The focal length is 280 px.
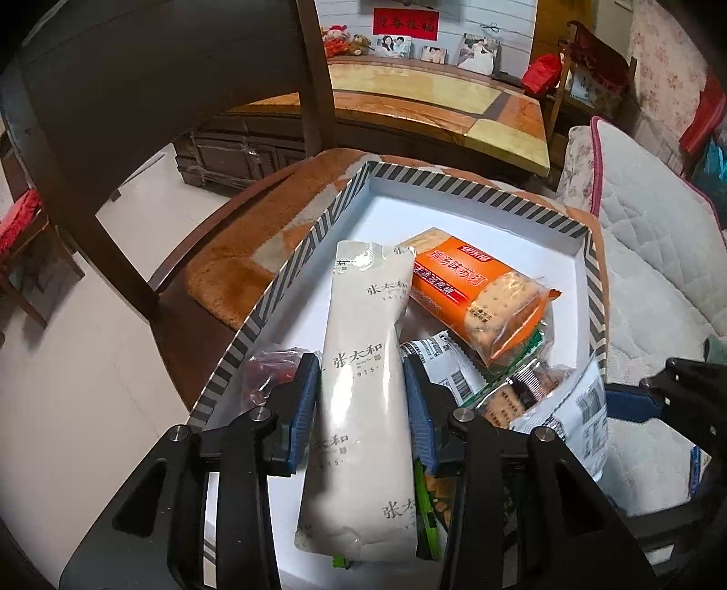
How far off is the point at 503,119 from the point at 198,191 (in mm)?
1347

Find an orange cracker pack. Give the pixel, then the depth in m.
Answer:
[477,295], 0.156 m

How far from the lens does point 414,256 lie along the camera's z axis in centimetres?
16.5

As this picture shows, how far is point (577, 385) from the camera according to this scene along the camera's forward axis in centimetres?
9.6

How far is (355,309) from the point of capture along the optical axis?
0.14m

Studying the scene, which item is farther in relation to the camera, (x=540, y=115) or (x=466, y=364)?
(x=540, y=115)

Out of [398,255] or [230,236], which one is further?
[230,236]

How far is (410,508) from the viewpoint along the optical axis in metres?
0.08

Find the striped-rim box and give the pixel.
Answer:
[255, 318]

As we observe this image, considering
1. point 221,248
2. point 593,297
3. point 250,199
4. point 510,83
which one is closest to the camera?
point 593,297

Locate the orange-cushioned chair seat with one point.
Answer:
(227,282)

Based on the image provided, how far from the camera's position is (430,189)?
0.25 m

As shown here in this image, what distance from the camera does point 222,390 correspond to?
0.493ft

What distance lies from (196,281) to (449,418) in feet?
0.84

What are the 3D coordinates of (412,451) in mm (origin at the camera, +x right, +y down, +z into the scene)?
(20, 60, 96)

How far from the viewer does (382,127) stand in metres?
0.49

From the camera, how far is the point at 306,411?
89 millimetres

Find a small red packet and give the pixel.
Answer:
[268, 372]

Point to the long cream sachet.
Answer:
[368,363]

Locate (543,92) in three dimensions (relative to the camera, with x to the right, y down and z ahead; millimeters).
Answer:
(943, -1062, 913)

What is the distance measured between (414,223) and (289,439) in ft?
0.74

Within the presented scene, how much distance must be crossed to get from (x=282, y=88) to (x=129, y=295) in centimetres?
29.9
